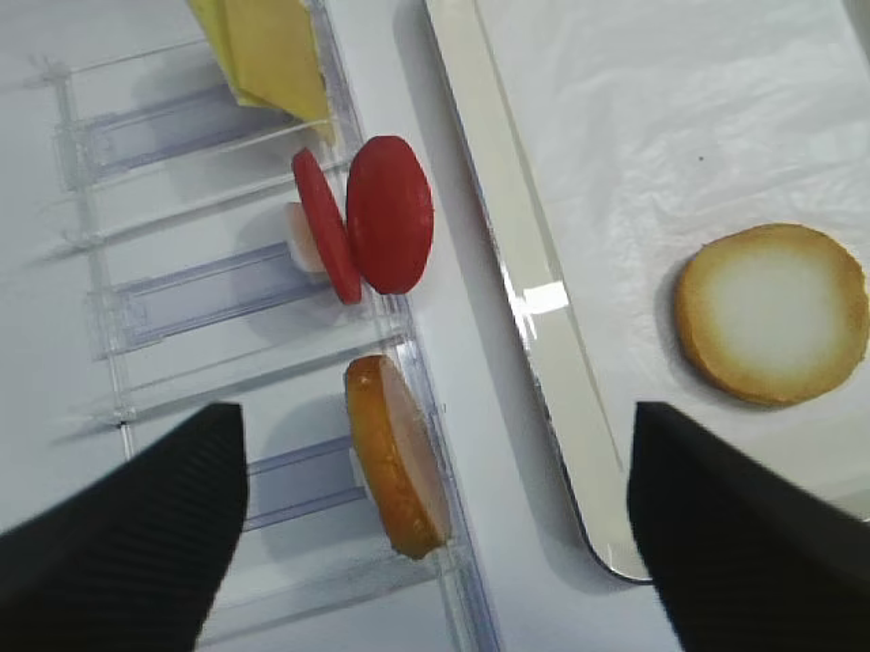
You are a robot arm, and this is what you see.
Q1. Please report the distance between the fingertips and the tray at (158, 299). (in millimeters)
A1. 323 mm

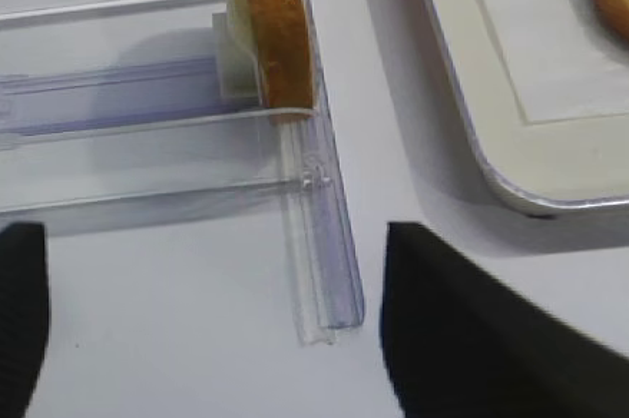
Q2. Please report the distance between the fingertips and the tray at (608, 162). (in millimeters)
A2. 242 mm

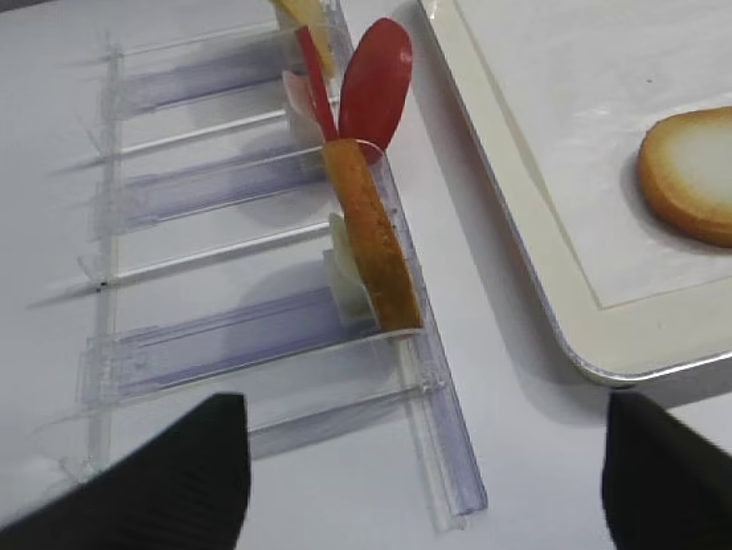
Q3. Please report the distance between the fingertips and the tray at (663, 334). (in millimeters)
A3. 238 mm

